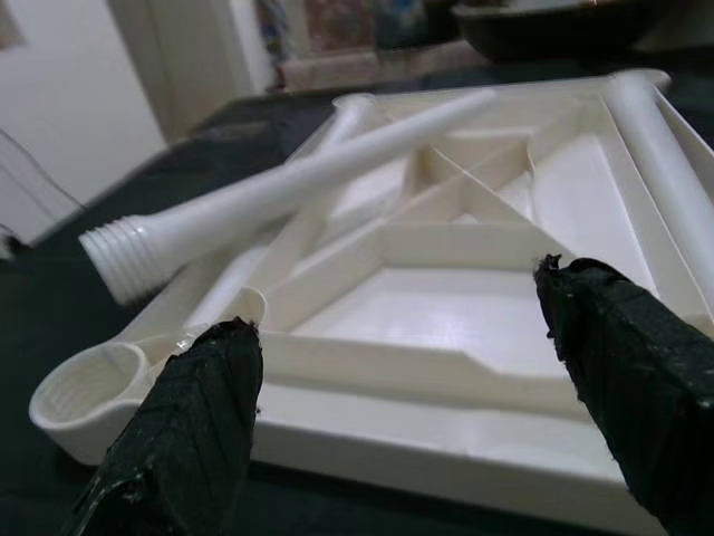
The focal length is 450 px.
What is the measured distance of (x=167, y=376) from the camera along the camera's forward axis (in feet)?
0.25

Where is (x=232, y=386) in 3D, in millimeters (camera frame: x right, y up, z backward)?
(-25, -24, -87)

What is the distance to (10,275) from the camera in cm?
37.0

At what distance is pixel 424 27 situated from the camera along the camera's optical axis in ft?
3.09

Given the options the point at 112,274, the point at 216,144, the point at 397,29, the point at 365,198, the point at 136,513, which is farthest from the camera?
the point at 397,29

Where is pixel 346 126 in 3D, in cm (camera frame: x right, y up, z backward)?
(-1.2, 12.3, -40.9)

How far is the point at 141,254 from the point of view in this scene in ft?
0.78

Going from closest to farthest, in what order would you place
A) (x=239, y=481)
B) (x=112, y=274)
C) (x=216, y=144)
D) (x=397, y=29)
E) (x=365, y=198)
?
1. (x=239, y=481)
2. (x=112, y=274)
3. (x=365, y=198)
4. (x=216, y=144)
5. (x=397, y=29)

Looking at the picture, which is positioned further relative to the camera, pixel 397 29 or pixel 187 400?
pixel 397 29

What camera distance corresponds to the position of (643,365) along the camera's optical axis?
0.07 m

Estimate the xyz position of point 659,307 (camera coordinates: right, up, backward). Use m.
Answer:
(0.050, -0.008, -0.076)

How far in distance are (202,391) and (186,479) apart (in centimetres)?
1.4

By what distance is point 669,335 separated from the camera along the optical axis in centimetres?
6.8

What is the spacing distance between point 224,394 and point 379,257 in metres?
0.19

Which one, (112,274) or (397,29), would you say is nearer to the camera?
(112,274)

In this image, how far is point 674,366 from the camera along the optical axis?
6.3 cm

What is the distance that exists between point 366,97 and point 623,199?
0.935ft

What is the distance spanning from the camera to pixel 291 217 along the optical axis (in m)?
0.29

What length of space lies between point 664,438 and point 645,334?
0.01 metres

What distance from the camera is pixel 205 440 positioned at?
7.3 centimetres

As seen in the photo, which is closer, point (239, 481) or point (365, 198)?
point (239, 481)

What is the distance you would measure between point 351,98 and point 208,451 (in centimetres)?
45.8
